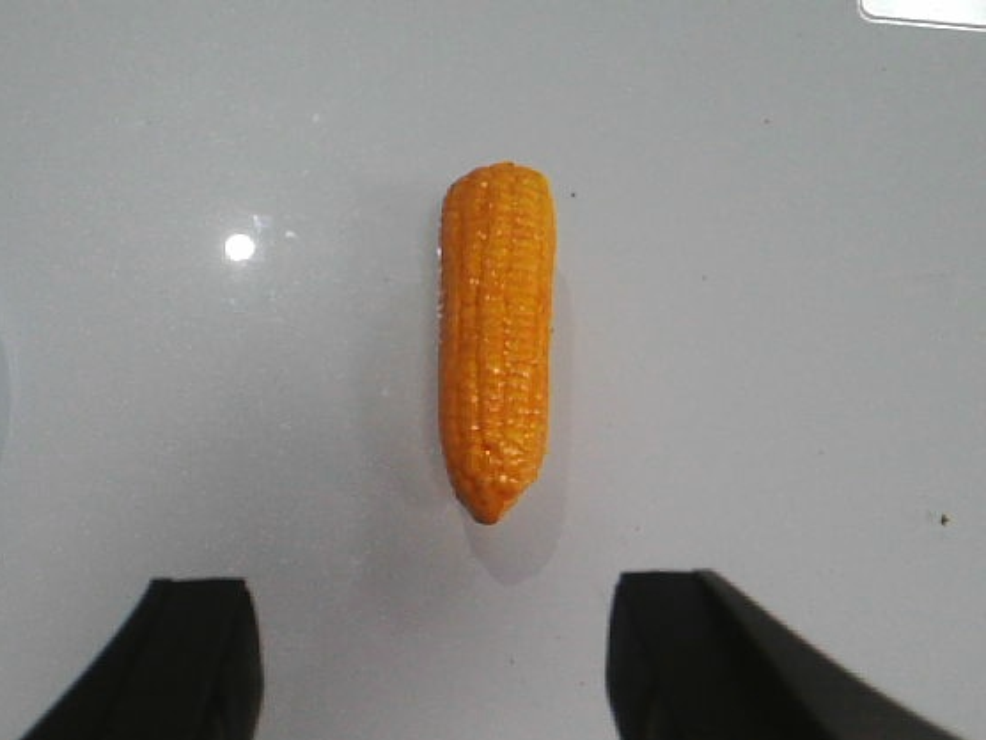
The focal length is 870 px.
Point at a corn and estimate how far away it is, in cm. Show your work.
Position in the image: (499, 222)
Edge pixels: (497, 164), (497, 520)
Apparent size = 520 - 164 = 356 px
Actual size ~ 13.0 cm
Distance = focal length * actual size / apparent size = 870 * 13.0 / 356 = 31.8 cm
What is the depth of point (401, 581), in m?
0.311
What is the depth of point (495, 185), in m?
0.317
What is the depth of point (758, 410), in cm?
33.4
